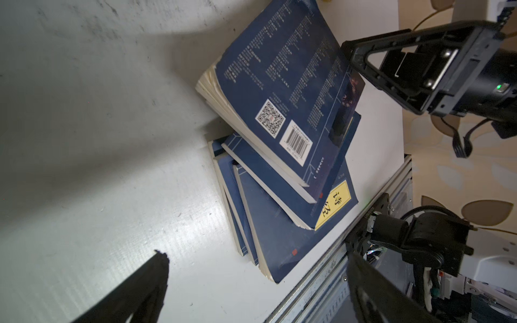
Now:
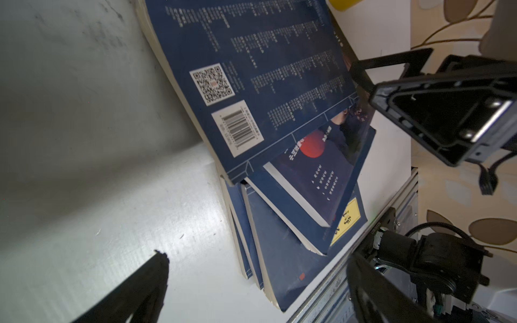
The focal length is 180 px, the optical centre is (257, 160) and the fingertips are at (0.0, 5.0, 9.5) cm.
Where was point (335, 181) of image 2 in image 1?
[321, 161]
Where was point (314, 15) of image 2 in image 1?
[305, 8]
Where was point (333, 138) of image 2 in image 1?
[320, 122]
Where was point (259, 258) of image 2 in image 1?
[253, 235]
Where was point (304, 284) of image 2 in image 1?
[296, 259]
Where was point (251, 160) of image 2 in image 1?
[241, 142]
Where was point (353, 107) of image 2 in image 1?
[340, 94]
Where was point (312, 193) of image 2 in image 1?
[299, 172]
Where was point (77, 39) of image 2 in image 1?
[76, 33]
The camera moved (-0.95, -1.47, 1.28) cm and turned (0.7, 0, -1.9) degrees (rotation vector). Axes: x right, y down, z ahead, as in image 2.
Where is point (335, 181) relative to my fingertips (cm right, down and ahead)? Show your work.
Same point in image 1: (321, 161)
Lens distortion: small, but non-square pixels can throw off triangulation
Depth ≈ 18.7 cm
Right of the camera ≈ 8.1 cm
Down from the camera ≈ 2.0 cm
From the fingertips = (right, down, depth) - fingertips = (8.1, 2.0, 18.7) - (0.0, 5.0, 9.5) = (8.1, -3.0, 9.2) cm
Would the fingertips close on that exact spot? no
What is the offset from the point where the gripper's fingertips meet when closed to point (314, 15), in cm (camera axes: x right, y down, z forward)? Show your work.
Same point in image 1: (305, 8)
Lens distortion: small, but non-square pixels can throw off triangulation
Depth ≈ 19.1 cm
Right of the camera ≈ 6.1 cm
Down from the camera ≈ -14.4 cm
From the fingertips = (right, down, depth) - fingertips = (6.1, -14.4, 19.1) - (0.0, 5.0, 9.5) = (6.1, -19.4, 9.6) cm
Would the fingertips close on that exact spot? no
